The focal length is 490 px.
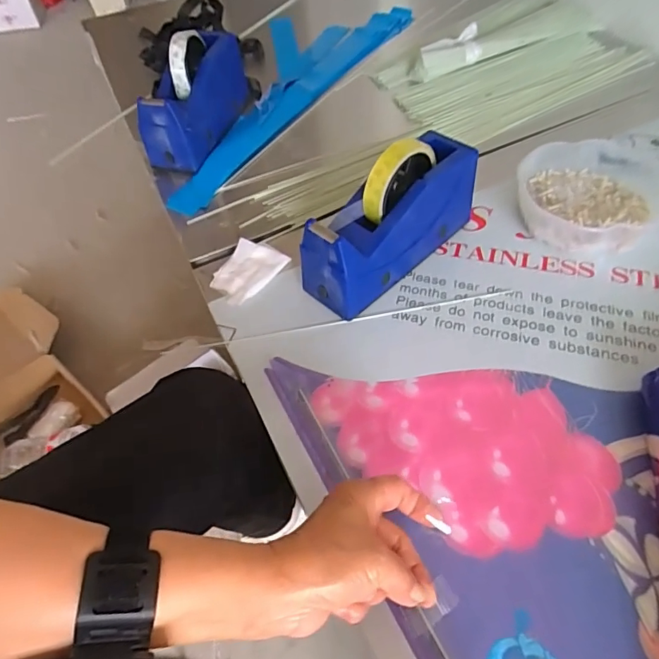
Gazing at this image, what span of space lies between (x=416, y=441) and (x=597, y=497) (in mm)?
141

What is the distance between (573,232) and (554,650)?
0.384 metres

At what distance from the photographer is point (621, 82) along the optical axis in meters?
0.711

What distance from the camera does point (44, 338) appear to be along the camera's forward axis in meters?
1.024

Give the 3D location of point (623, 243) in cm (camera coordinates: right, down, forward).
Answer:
(30.7, -9.0, 50.8)

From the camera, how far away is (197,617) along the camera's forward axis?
0.252m

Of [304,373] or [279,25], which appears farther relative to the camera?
[279,25]

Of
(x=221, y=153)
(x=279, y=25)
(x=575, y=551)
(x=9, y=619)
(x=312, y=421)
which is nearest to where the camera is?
(x=9, y=619)

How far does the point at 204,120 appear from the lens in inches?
24.53

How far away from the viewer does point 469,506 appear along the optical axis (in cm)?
37.6

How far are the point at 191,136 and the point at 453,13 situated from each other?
1.881ft

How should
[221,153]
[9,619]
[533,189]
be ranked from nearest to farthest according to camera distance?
1. [9,619]
2. [533,189]
3. [221,153]

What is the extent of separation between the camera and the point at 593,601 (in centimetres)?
33.2

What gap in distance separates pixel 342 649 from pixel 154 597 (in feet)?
1.878

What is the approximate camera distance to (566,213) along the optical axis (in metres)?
0.527

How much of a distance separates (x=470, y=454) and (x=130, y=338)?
0.865 m

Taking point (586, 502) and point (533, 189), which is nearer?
point (586, 502)

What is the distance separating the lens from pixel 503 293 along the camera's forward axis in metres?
0.497

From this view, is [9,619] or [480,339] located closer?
[9,619]

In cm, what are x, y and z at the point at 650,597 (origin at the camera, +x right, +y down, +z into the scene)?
(21.8, 18.2, 33.0)

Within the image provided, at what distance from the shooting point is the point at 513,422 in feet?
1.356

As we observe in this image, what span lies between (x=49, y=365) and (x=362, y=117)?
0.756m

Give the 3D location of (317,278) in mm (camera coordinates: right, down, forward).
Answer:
(-12, -50, 478)
